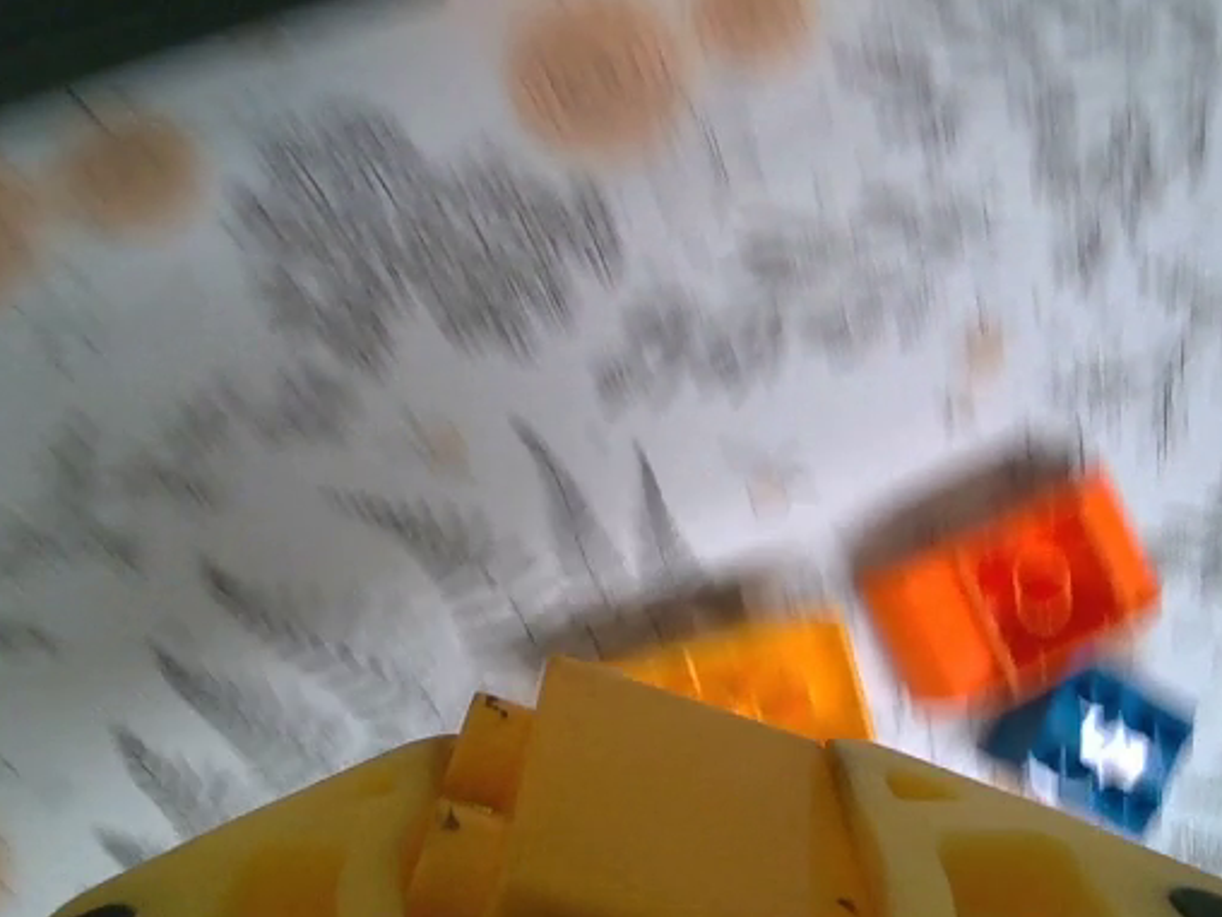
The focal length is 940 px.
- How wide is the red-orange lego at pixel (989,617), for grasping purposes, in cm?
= 3.5
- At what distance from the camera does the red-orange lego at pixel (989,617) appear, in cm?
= 19.4
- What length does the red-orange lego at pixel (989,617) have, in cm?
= 5.7
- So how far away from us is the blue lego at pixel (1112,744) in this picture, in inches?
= 7.8
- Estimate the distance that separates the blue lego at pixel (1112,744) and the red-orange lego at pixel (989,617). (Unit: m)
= 0.040
